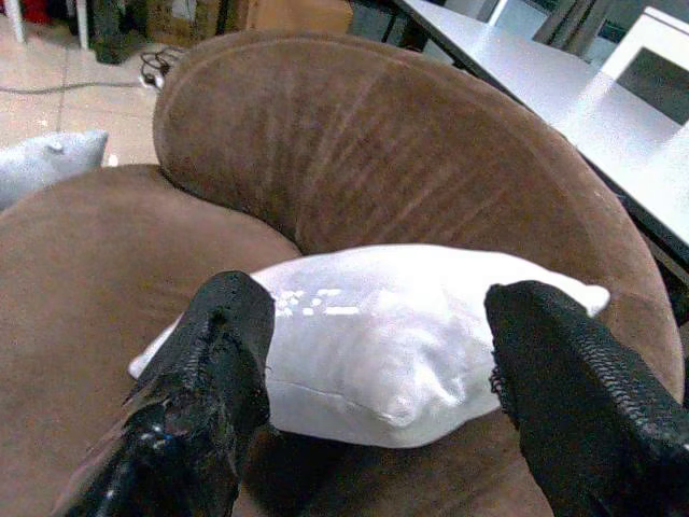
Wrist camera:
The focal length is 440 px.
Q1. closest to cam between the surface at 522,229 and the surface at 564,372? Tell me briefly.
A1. The nearer one is the surface at 564,372.

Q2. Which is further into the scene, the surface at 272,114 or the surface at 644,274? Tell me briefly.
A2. It's the surface at 272,114.

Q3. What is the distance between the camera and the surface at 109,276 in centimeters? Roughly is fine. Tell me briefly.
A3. That's 56 centimetres.

